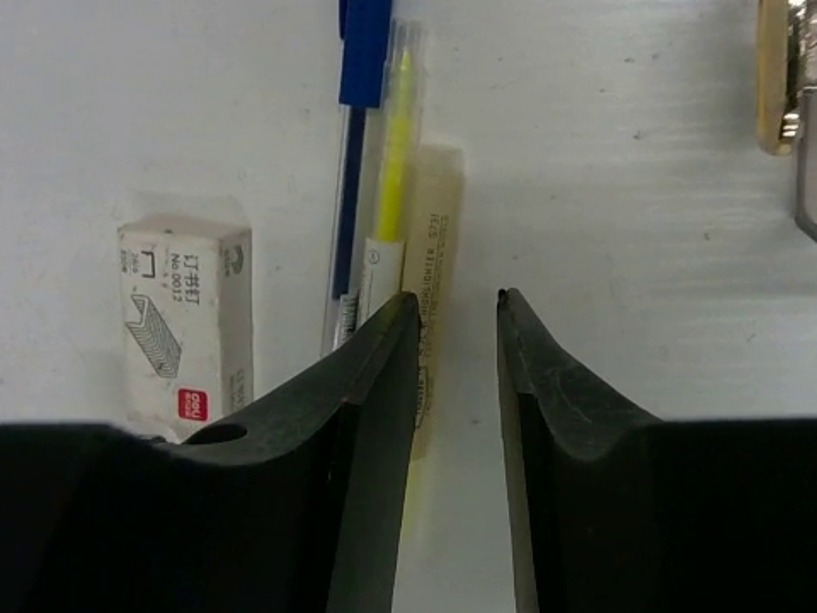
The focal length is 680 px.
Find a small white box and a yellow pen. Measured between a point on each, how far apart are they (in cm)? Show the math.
Small white box: pixel (182, 317), depth: about 17.2 cm
Yellow pen: pixel (397, 145), depth: about 16.6 cm
Difference across the image: about 7.1 cm
Depth difference = 17.2 - 16.6 = 0.6 cm
Straight-line distance = sqrt(difference across the image^2 + depth difference^2) = sqrt(7.1^2 + 0.6^2) = 7.1 cm
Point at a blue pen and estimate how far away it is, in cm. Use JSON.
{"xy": [368, 9], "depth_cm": 15.6}
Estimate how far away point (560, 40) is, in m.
0.154
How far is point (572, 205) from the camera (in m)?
0.160
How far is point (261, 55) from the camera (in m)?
0.171
